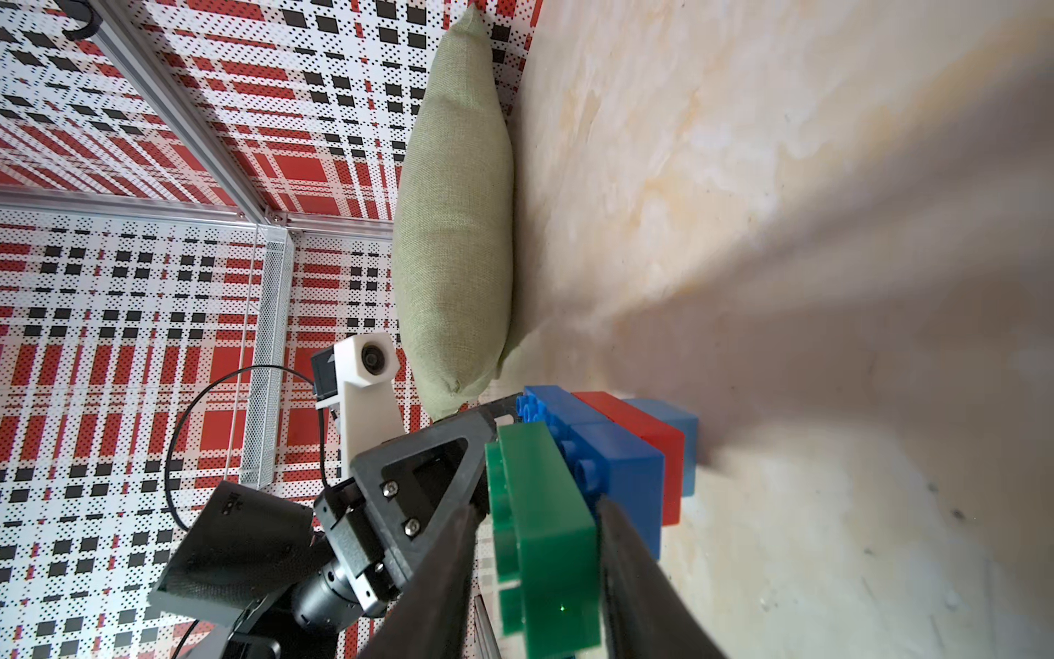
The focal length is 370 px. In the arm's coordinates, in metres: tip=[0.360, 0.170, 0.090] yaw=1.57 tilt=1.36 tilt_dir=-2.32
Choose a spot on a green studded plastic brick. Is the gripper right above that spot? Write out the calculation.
Green studded plastic brick: at (548, 514)
Going straight down, the gripper lands at: (669, 525)
Offset right in the picture ≈ 0.012 m (as if seen from straight overhead; perspective puts the point's pixel left of the landing spot)
Offset up in the picture ≈ 0.007 m
Picture right, in the arm's axes = (cos(yaw), sin(yaw)) = (cos(1.57), sin(1.57)) = (0.001, 1.000)
Picture up, in the arm's axes = (-sin(yaw), cos(yaw)) = (-1.000, 0.001)
Move = offset right * picture right + offset up * picture up = 0.012 * (0.001, 1.000) + 0.007 * (-1.000, 0.001) = (-0.007, 0.012) m
Target = tip + move = (0.360, 0.170) + (-0.007, 0.012) = (0.353, 0.182) m
Length of the move = sqrt((-0.007)^2 + 0.012^2) = 0.014 m
Lined up (within 0.02 m)? 0.014 < 0.02, so yes
